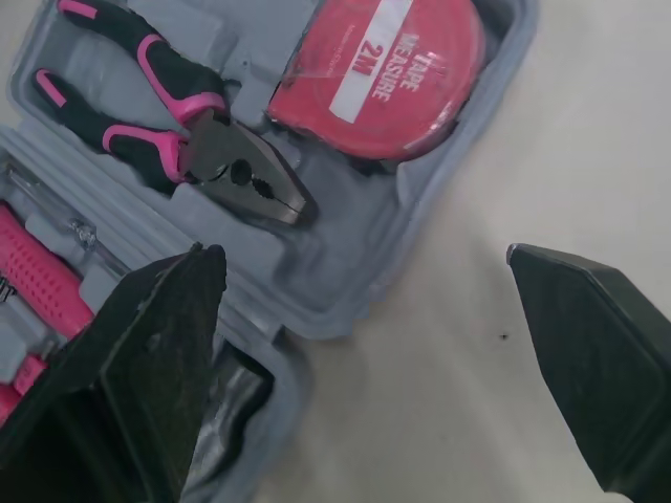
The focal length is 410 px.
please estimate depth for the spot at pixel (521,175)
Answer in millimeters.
128 millimeters

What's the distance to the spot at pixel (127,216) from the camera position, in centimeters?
16.5 centimeters

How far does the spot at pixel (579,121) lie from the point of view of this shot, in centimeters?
12.5 centimeters

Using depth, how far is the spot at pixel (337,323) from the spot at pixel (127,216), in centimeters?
9.8 centimeters

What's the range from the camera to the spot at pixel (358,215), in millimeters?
141 millimeters

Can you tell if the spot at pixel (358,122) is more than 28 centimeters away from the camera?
No

